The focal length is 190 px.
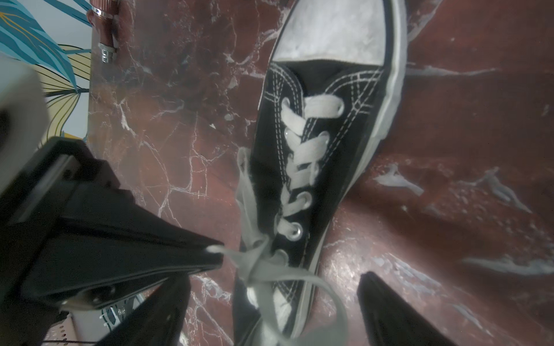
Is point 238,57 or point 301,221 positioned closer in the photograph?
point 301,221

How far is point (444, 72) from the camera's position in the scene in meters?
0.11

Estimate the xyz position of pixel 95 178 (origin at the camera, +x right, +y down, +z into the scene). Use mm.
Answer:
(-113, 5, 124)

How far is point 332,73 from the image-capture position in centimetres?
10.0

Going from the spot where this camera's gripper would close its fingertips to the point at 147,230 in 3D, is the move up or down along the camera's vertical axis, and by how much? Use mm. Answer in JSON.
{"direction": "up", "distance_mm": 21}

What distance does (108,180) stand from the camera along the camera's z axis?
13.6 cm

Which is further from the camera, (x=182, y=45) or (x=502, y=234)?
(x=182, y=45)

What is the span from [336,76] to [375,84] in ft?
0.06

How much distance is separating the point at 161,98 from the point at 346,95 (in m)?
0.27

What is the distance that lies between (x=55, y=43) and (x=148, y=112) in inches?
15.23

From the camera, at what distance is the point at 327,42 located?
101 millimetres

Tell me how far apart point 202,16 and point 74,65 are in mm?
492

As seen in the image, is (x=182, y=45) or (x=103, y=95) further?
(x=103, y=95)

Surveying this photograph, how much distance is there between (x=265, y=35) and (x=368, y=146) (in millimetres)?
134

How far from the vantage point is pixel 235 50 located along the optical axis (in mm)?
195

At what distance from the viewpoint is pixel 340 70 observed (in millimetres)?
98

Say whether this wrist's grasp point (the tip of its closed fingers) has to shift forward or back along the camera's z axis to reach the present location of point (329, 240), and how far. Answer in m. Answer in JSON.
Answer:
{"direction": "forward", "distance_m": 0.052}

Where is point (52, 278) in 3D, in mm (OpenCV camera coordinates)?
(-88, 41, 78)

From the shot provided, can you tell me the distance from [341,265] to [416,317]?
7.9 centimetres

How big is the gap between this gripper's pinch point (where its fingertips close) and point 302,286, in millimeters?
38

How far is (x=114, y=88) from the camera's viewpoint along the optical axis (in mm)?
377

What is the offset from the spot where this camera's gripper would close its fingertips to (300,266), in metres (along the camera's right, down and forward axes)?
(0.016, 0.001, 0.017)

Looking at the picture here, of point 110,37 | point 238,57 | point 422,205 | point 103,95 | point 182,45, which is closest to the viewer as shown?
point 422,205

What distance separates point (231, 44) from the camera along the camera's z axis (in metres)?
0.20

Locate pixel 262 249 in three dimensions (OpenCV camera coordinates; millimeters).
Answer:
(-5, 40, 107)

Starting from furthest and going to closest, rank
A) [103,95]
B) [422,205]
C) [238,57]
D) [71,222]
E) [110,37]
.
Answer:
[103,95] > [110,37] > [238,57] > [422,205] > [71,222]

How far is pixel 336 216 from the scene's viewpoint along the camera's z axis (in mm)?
144
